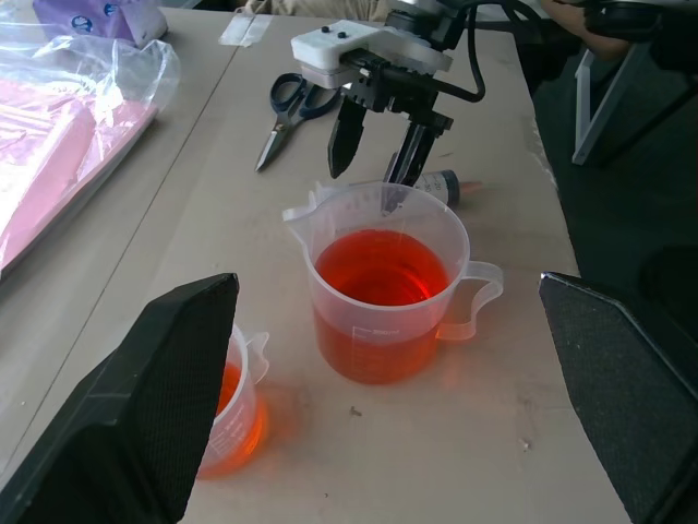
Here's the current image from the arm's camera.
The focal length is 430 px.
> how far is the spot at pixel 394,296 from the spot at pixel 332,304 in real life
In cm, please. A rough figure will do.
Approximately 8cm
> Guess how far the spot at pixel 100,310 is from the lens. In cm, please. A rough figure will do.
Approximately 31cm
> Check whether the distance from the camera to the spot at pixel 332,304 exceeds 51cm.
No
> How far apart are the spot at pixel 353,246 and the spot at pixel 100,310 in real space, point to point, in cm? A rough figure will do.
Approximately 19cm
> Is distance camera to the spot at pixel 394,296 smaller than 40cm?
Yes
